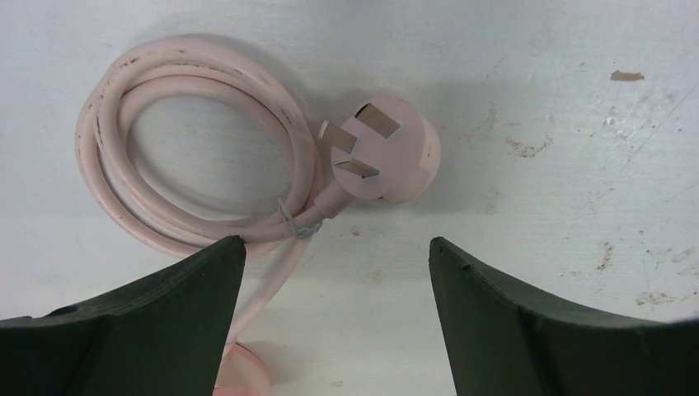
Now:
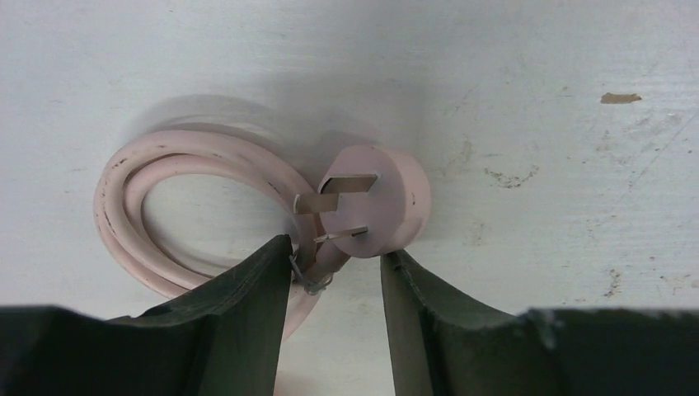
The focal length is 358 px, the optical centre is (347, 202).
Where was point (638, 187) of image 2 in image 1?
[635, 162]
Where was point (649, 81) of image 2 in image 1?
[652, 61]
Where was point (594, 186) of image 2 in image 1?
[598, 159]
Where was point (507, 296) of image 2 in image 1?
[512, 266]
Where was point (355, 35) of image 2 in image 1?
out of view
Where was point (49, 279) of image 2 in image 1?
[60, 238]
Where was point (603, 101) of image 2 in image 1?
[613, 78]
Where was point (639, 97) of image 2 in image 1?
[642, 76]
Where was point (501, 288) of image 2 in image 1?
[507, 258]
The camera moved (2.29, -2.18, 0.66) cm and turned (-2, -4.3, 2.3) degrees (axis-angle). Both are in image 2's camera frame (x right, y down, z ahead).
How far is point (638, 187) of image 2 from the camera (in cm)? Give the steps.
In image 1: (635, 162)
Lens distortion: small
With the camera's turn undone = (635, 162) rotated by (2, 4.3, -2.3) degrees = (682, 133)
Parallax in y = 133 − 187 = -54 px
Pixels from centre = 133 − 202 = -69 px
Depth = (focal length × move down − pixels from centre × move ahead) / parallax = (358 × (-2.18) − (-69) × 0.66) / (-54) = (-780.44 − (-45.54)) / (-54) = -734.9 / (-54) = 13.6 cm
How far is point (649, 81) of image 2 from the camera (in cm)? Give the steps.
In image 1: (652, 61)
Lens distortion: small
With the camera's turn undone = (652, 61) rotated by (2, 4.3, -2.3) degrees = (700, 22)
Parallax in y = 22 − 81 = -59 px
Pixels from centre = 22 − 202 = -180 px
Depth = (focal length × move down − pixels from centre × move ahead) / parallax = (358 × (-2.18) − (-180) × 0.66) / (-59) = (-780.44 − (-118.8)) / (-59) = -661.64 / (-59) = 11.2 cm
